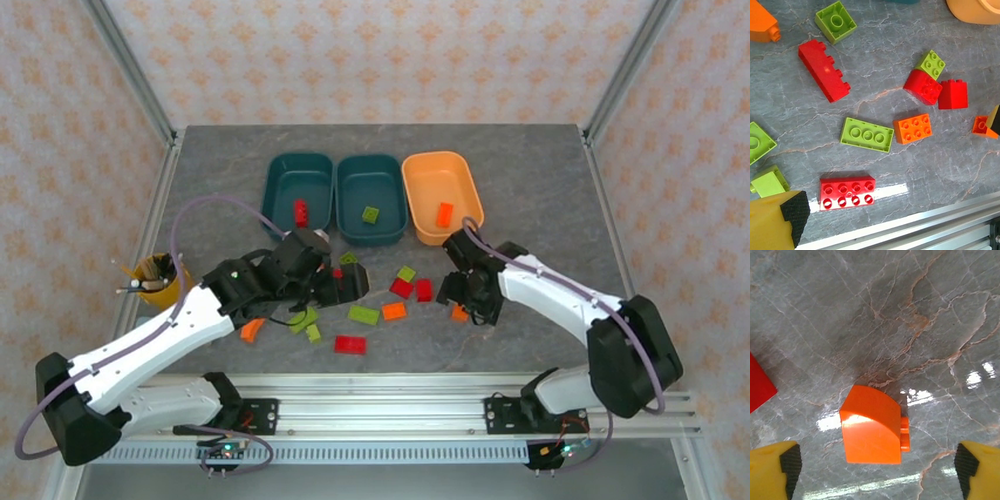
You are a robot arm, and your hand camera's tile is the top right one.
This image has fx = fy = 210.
[request] The red eight-stud lego at pixel (848,192) right of the gripper? Write 1 for yes and 0 for no.
[reply] 0
[request] What forward distance along the tool axis separates the fingertips from the red eight-stud lego at pixel (848,192)? Report lengths in cm. Use a full sentence.
[reply] In the gripper's forward direction, the gap from the tips to the red eight-stud lego at pixel (848,192) measures 11 cm.
